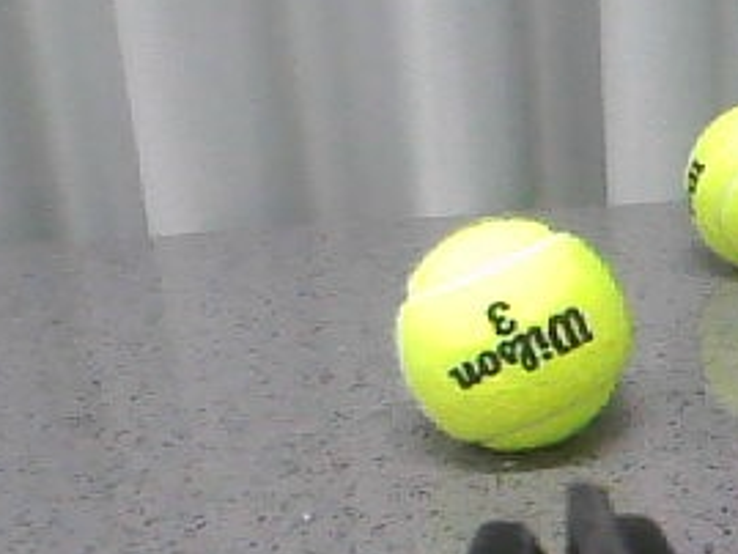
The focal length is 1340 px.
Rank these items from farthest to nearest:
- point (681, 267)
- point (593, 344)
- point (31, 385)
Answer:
point (681, 267) → point (31, 385) → point (593, 344)

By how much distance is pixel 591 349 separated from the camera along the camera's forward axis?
36.9 centimetres

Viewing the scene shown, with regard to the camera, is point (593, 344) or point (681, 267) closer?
point (593, 344)

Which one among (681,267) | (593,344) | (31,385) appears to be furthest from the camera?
(681,267)

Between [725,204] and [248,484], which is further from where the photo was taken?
[725,204]

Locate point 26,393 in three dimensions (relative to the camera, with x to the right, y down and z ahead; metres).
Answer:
(-0.118, 0.041, 0.493)

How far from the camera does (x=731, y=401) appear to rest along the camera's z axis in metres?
0.408

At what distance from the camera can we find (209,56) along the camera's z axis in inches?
26.39

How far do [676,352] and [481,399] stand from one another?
116mm

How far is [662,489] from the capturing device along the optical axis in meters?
0.358

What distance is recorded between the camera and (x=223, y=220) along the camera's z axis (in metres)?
0.694

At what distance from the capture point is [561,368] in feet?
1.198

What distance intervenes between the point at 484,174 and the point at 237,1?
144 millimetres

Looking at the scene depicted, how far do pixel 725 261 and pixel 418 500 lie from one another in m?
0.237

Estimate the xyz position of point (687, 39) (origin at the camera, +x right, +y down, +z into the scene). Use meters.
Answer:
(0.154, -0.115, 0.641)

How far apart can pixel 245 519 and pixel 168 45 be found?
0.344 meters

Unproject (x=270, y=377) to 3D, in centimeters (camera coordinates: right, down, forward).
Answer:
(-3.4, 3.5, 47.8)

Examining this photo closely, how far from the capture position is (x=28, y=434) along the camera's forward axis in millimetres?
456

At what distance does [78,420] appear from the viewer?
18.14 inches

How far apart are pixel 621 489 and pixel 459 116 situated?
12.79 inches

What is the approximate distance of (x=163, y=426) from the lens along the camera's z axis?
17.57 inches

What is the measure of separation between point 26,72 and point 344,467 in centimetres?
37.7
